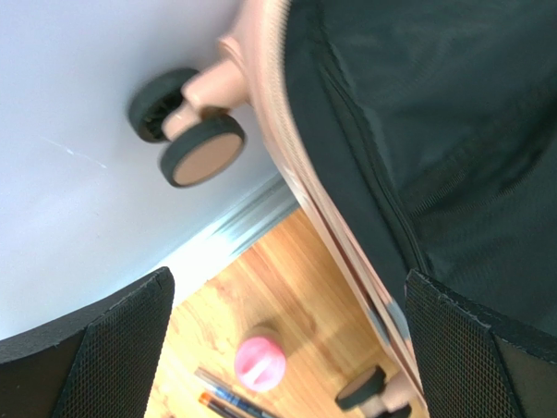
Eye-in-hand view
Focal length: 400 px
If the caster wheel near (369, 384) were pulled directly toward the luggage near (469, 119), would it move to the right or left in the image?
right
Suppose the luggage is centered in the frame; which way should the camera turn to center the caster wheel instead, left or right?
left
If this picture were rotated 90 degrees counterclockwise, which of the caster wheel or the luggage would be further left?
the luggage
